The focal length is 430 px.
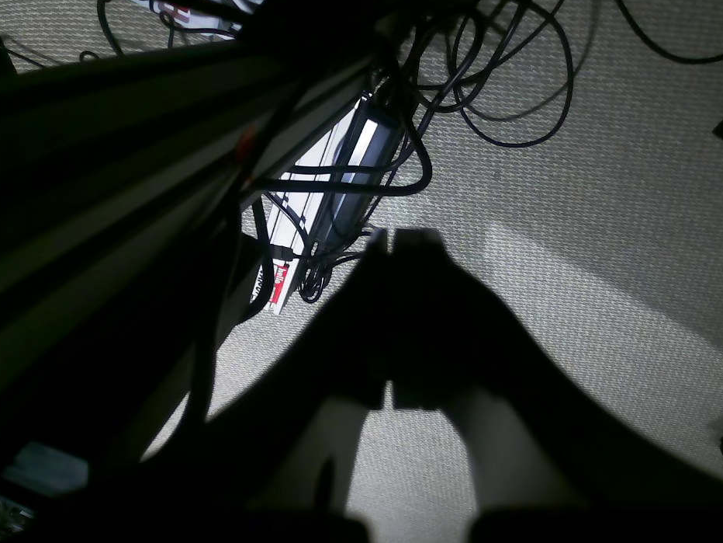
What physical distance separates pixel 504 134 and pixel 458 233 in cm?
14.9

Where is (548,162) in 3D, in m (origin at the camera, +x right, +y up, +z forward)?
(0.241, 0.140, 0.523)

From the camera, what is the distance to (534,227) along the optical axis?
1.879 feet

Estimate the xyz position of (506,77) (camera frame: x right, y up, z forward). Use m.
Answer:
(0.172, 0.231, 0.488)

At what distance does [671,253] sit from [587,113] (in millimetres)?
241

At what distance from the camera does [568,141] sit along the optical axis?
504mm

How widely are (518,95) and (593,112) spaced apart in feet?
0.30

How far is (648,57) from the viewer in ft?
1.44

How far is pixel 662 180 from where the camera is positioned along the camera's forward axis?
502 millimetres

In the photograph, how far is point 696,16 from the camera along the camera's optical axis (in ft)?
1.36

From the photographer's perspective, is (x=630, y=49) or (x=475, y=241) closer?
(x=630, y=49)

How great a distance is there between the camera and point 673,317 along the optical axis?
60.4cm

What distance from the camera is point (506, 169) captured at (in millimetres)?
540

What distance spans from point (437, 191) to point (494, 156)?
0.288ft

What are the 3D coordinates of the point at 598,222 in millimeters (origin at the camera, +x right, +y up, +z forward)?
(325, 67, 550)

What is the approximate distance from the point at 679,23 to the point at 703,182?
0.635 ft

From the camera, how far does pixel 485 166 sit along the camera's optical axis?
54.4cm

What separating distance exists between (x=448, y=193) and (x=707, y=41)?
13.23 inches

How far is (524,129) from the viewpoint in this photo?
51.6 centimetres
